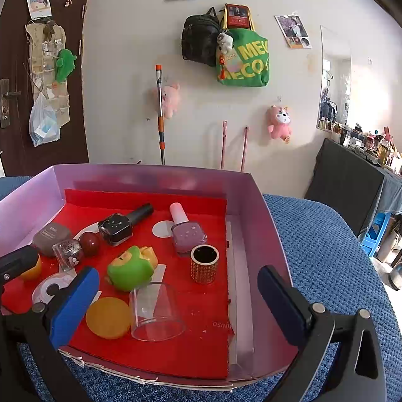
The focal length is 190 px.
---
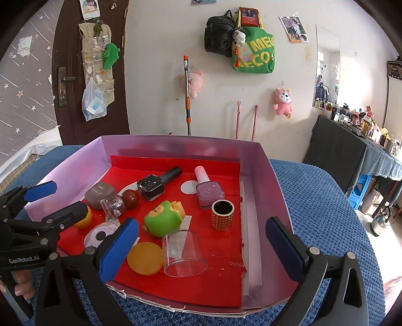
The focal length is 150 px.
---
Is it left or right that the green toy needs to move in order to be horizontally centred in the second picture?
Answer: Right.
